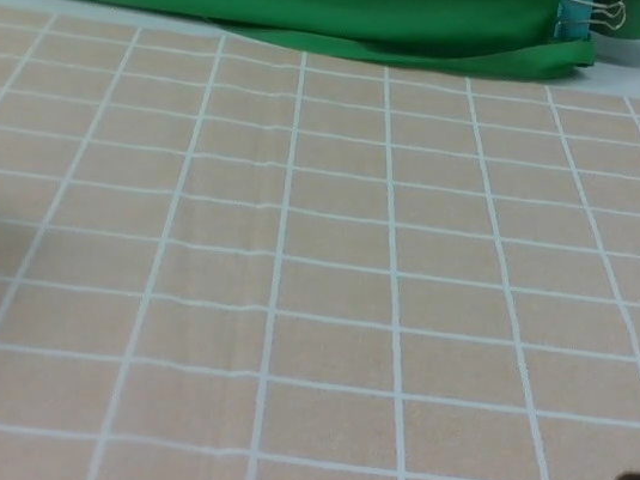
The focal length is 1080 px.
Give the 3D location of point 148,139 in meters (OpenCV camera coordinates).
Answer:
(-0.081, -0.047, 0.519)

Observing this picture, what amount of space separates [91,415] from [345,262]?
0.136m

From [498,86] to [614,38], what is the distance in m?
0.142

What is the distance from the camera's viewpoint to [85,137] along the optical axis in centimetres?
51.1

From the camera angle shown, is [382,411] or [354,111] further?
[354,111]

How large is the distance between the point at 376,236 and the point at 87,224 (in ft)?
0.395

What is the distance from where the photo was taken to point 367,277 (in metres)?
0.441

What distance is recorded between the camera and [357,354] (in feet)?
1.297

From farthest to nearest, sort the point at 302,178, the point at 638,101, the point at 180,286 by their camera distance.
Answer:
1. the point at 638,101
2. the point at 302,178
3. the point at 180,286

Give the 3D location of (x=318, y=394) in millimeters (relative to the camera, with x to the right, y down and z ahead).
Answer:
(0, 53, 374)

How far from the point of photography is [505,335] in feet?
1.369

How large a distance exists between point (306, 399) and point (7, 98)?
0.251 meters

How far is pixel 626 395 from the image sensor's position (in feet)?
1.295

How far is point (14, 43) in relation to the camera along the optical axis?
0.590 metres

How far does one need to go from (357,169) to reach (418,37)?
0.164 meters

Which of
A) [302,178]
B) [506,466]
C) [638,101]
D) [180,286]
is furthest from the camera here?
[638,101]

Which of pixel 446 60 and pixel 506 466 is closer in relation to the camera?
pixel 506 466

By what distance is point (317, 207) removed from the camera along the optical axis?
482mm

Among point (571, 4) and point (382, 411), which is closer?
point (382, 411)

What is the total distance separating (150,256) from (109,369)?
0.235ft

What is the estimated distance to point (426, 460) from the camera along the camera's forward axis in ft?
1.154

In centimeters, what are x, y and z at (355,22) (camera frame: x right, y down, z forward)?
(2.2, -13.0, 65.1)

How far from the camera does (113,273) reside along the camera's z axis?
1.381 ft
